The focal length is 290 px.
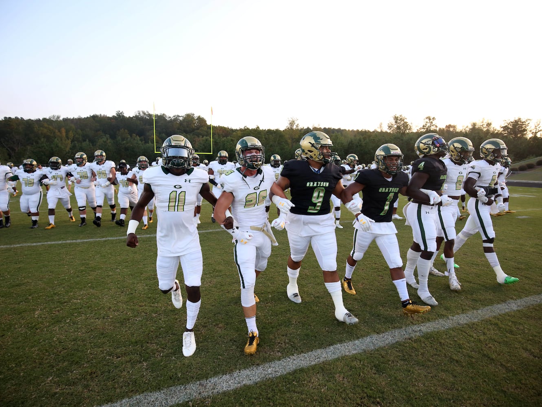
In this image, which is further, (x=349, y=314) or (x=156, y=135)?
(x=156, y=135)

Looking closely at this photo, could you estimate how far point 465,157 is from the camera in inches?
226

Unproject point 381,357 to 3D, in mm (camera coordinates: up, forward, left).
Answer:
(-1759, 3388, -1261)

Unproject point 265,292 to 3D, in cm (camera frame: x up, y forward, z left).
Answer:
(-153, 507, 9)

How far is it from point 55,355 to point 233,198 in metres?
2.77

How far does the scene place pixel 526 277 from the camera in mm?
5693

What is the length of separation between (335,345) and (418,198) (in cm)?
268

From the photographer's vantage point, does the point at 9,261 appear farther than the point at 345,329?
Yes

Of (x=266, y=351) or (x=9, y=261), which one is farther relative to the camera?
(x=9, y=261)

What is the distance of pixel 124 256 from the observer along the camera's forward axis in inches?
269

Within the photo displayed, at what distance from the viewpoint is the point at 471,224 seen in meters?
5.84

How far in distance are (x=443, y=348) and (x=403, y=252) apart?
13.7 ft

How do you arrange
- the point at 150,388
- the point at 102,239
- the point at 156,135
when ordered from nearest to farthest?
the point at 150,388 < the point at 102,239 < the point at 156,135

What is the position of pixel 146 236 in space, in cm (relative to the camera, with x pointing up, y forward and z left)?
(-99, 872, 373)

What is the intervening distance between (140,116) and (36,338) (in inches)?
3101

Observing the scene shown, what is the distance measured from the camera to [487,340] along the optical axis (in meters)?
3.72

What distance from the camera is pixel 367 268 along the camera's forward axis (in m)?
6.20

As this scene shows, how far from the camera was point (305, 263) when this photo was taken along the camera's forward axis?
21.3 ft

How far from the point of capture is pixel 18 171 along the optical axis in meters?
10.0

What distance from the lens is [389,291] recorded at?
16.8 ft

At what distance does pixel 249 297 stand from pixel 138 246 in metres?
5.08

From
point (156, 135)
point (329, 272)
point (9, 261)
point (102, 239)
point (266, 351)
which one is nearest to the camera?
point (266, 351)

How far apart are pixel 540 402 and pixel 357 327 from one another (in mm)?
1824
